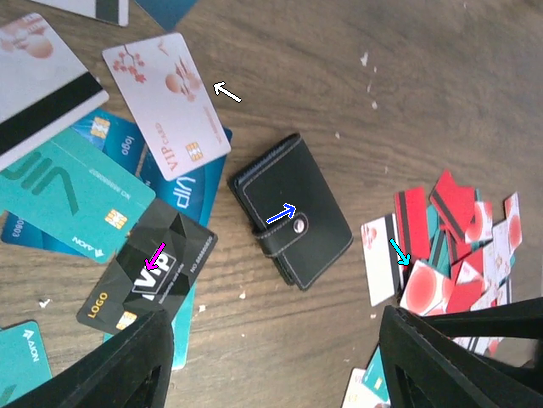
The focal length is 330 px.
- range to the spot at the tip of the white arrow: 237mm.
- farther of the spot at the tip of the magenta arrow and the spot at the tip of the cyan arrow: The spot at the tip of the cyan arrow.
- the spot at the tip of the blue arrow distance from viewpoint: 253mm.
